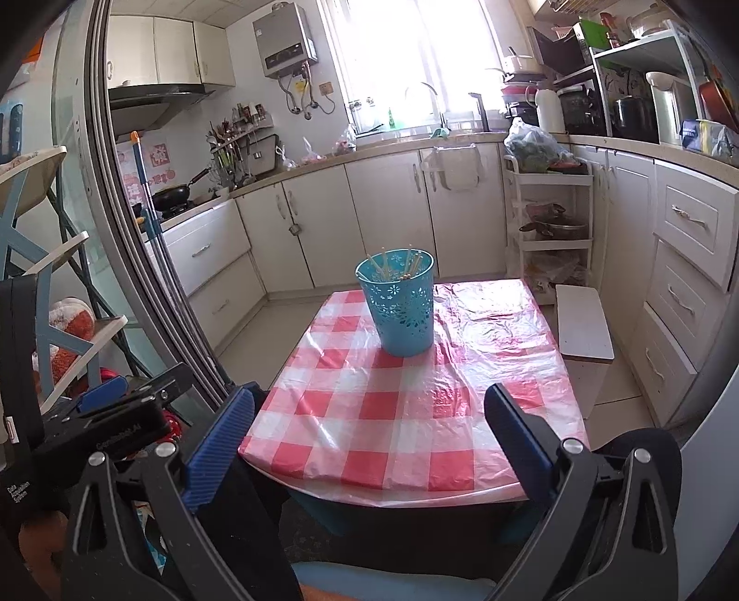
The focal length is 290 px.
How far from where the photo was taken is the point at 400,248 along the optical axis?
4.726ft

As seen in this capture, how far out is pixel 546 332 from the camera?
453 mm

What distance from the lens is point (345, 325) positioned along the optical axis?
2.062 feet

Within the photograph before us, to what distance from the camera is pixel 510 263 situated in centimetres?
115.4

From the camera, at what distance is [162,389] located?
0.128m

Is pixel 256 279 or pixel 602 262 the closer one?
pixel 602 262

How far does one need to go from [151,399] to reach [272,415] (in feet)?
1.210

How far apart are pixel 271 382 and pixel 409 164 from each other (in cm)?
116.8

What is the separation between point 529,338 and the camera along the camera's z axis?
17.85 inches

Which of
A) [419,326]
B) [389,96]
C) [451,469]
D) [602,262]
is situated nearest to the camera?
[451,469]

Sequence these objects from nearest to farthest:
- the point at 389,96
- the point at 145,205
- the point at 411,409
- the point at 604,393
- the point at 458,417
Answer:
the point at 458,417, the point at 411,409, the point at 145,205, the point at 604,393, the point at 389,96

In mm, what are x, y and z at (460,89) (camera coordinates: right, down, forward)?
(577, -1396, 1336)

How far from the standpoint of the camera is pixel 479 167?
101.6 centimetres

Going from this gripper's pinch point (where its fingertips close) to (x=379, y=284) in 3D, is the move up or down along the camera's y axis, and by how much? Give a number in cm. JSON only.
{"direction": "up", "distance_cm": 7.4}

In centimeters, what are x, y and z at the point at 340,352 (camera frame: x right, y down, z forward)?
(-5.8, 8.4, 55.4)

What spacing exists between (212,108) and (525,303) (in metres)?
2.433

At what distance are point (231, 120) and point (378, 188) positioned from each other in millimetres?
1404

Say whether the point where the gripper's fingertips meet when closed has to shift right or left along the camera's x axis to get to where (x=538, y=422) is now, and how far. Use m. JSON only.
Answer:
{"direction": "right", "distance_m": 0.060}

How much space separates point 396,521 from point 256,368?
3.144 ft

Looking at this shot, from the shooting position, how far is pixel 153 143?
4.190 feet

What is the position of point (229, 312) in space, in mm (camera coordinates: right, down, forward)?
(-797, 19, 1488)

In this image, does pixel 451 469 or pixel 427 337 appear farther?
pixel 427 337

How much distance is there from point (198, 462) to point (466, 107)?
2.000m

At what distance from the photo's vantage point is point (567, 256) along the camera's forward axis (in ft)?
3.484

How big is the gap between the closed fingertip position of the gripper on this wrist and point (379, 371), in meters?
0.365

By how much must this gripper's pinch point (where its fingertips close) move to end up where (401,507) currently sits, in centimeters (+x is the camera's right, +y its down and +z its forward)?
(3.6, 19.7, 14.5)

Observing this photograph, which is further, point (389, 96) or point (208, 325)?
point (389, 96)
